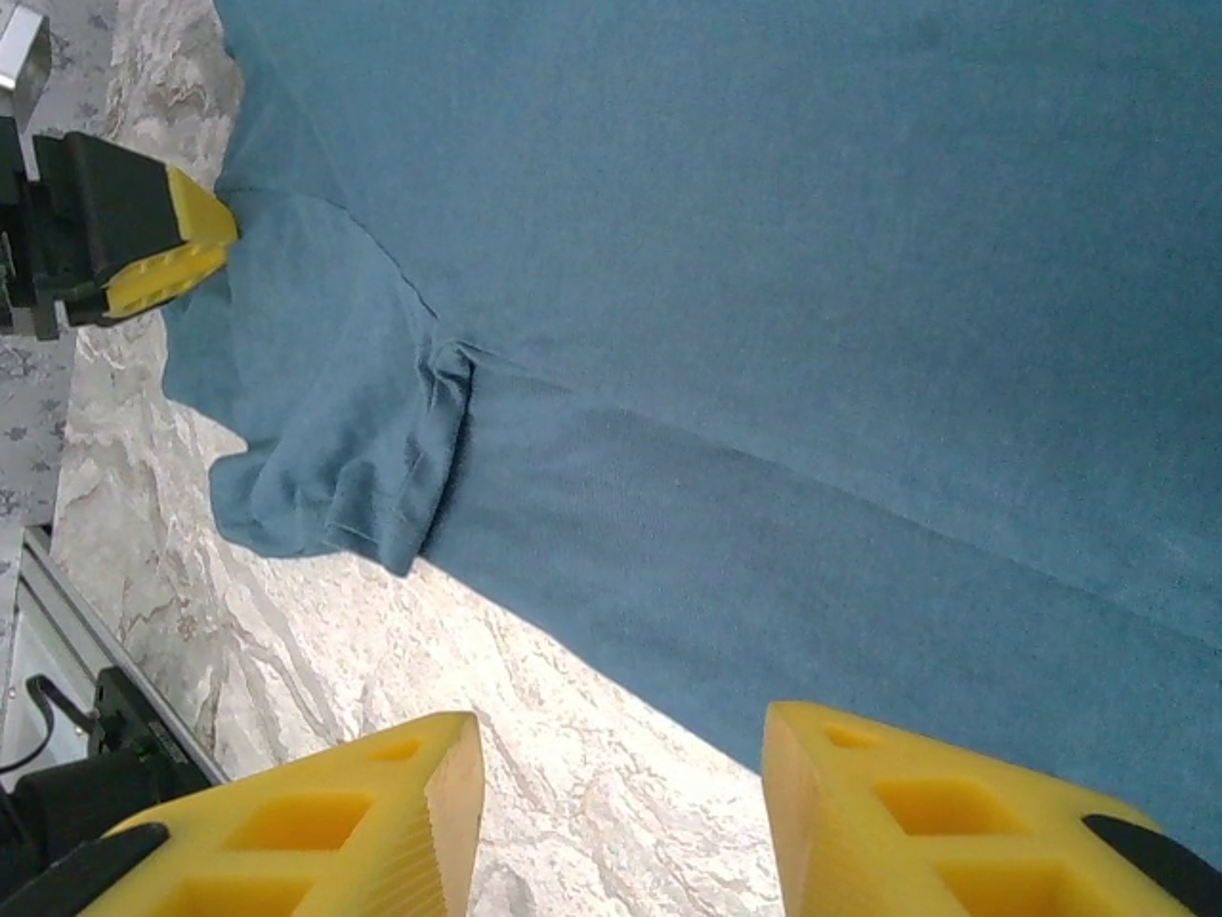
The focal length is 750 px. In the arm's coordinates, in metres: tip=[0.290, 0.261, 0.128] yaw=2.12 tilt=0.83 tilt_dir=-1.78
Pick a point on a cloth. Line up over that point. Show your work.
Cloth: pixel (770, 339)
Spot straight below the gripper: (904, 632)
Offset right in the picture: about -0.031 m
Offset up in the picture: about 0.078 m
Picture right, in the arm's axes = (cos(yaw), sin(yaw)) = (cos(2.12), sin(2.12)) = (-0.522, 0.853)
Picture up, in the arm's axes = (-sin(yaw), cos(yaw)) = (-0.853, -0.522)
Move = offset right * picture right + offset up * picture up = -0.031 * (-0.522, 0.853) + 0.078 * (-0.853, -0.522) = (-0.050, -0.067) m
Goal = tip + move = (0.290, 0.261) + (-0.050, -0.067) = (0.240, 0.194) m
Length of the move = sqrt((-0.050)^2 + (-0.067)^2) = 0.084 m
Lined up before moving (within 0.02 m)? 0.084 >= 0.02, so no
